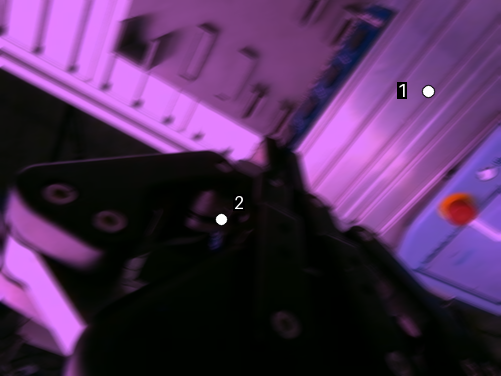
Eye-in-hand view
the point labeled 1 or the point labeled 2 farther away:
the point labeled 1
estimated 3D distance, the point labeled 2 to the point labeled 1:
34.2 cm
